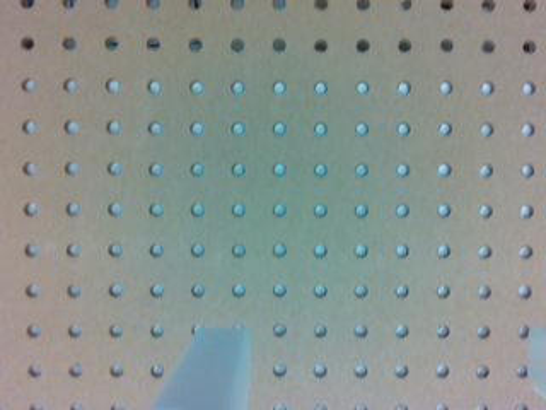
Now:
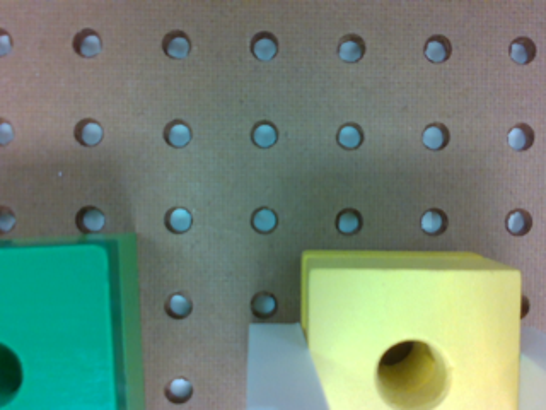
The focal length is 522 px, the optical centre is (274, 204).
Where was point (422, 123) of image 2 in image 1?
out of view
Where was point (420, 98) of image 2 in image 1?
out of view
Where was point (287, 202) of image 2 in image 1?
out of view
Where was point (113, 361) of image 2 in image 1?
out of view
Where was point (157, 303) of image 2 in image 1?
out of view
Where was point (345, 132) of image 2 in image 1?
out of view
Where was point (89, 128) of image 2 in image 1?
out of view
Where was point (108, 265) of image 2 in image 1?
out of view
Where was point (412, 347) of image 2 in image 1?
out of view
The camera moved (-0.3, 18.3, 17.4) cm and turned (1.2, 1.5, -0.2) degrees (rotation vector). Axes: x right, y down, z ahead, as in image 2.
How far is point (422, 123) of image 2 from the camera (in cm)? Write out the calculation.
In image 1: out of view, so can't triangulate
Depth by eye ≈ 15.6 cm
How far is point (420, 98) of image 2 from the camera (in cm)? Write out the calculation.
In image 1: out of view, so can't triangulate
Depth by eye ≈ 15.5 cm
